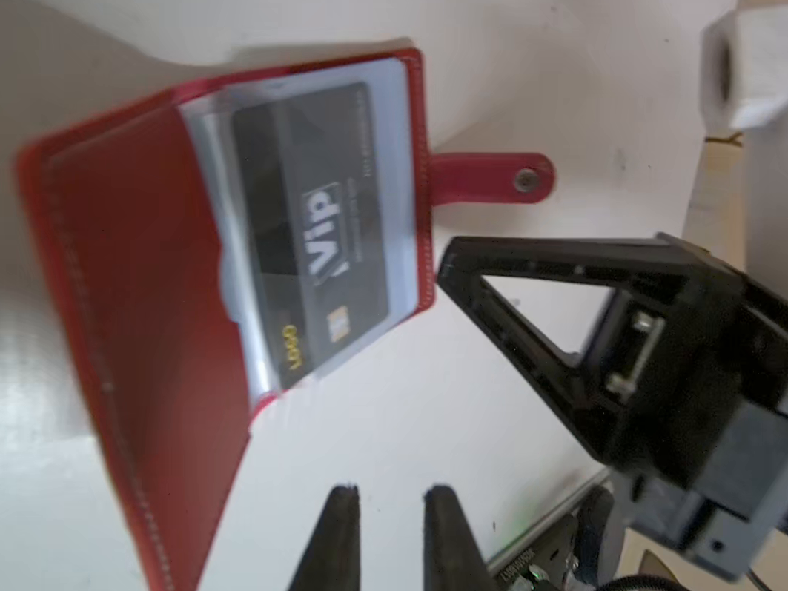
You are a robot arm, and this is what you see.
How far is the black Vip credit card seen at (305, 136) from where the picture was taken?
156 millimetres
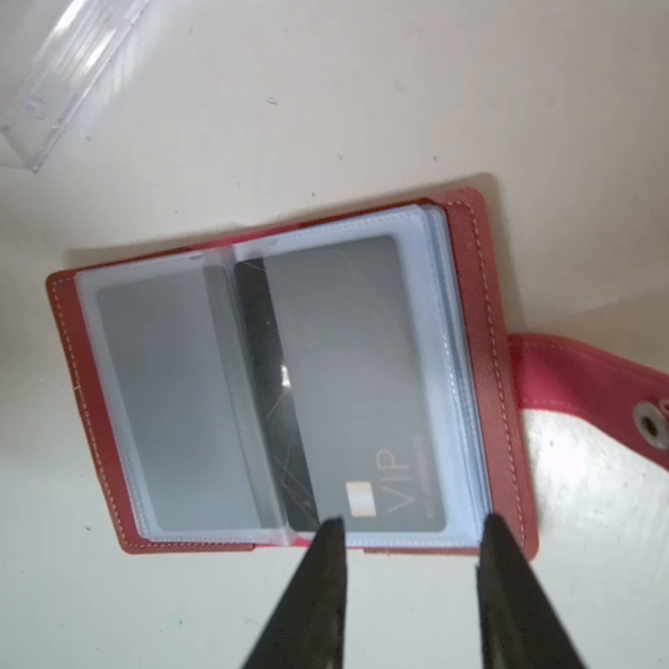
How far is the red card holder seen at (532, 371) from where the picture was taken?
139 millimetres
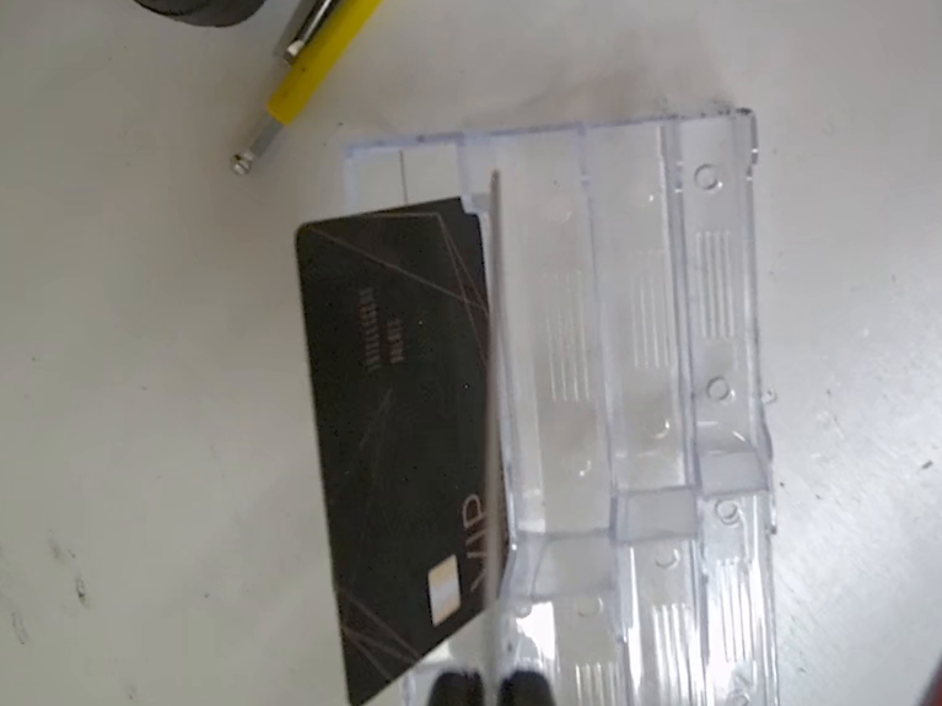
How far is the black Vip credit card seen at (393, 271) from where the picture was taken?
163 millimetres
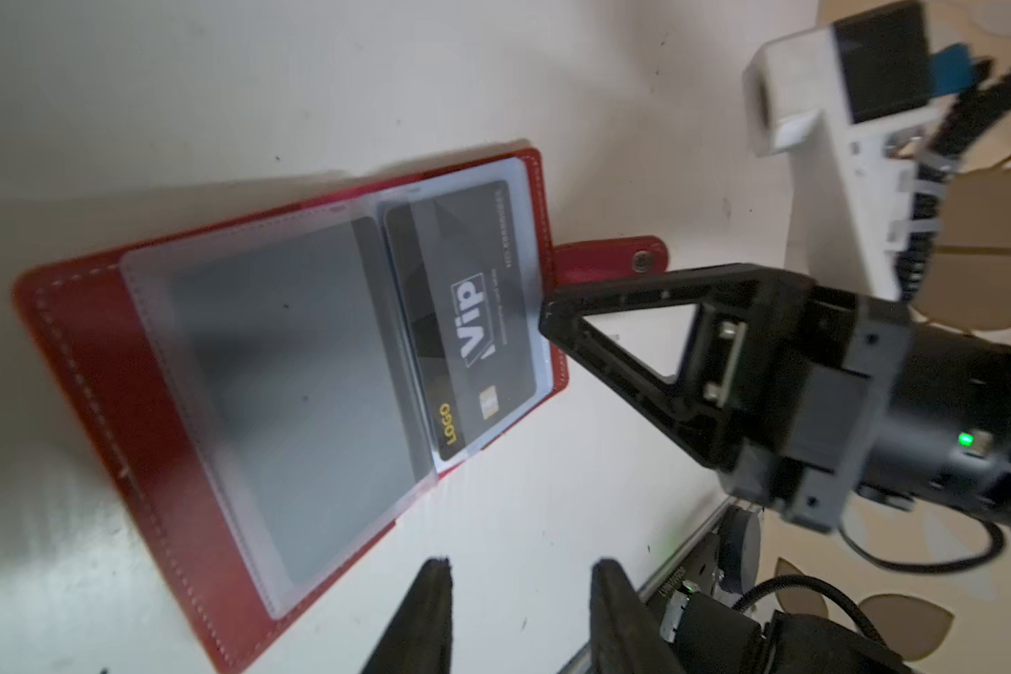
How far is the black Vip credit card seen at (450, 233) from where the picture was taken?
161 millimetres
